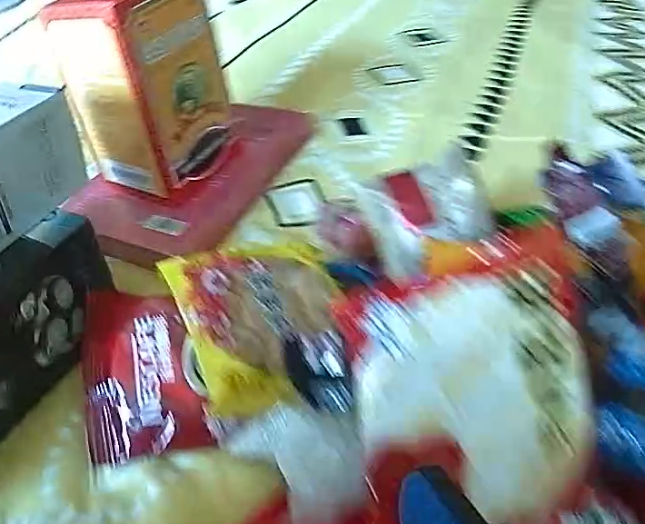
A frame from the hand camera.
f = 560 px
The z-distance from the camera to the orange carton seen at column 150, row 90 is 0.291 meters.
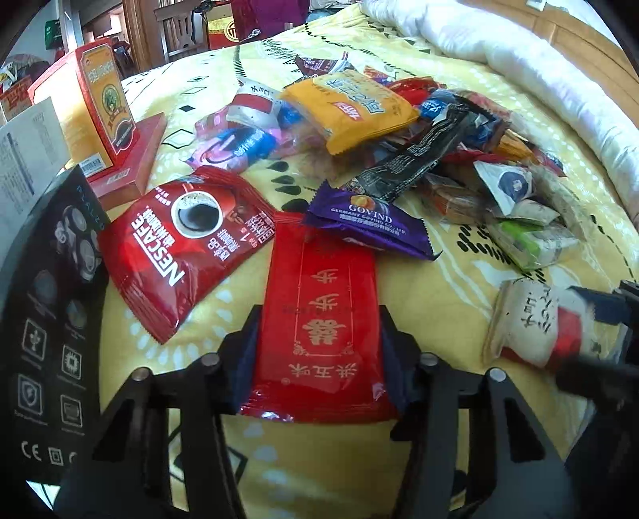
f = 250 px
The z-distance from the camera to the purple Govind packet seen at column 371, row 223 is 0.124 meters.
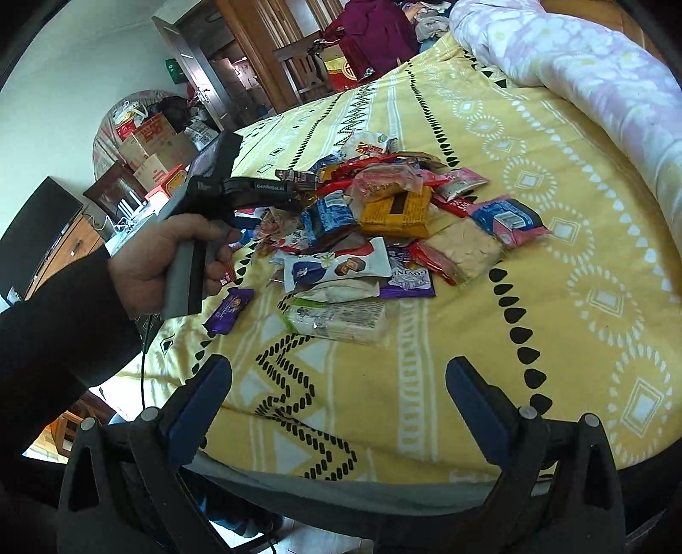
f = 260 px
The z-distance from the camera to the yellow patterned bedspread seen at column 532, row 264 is 0.187 meters.
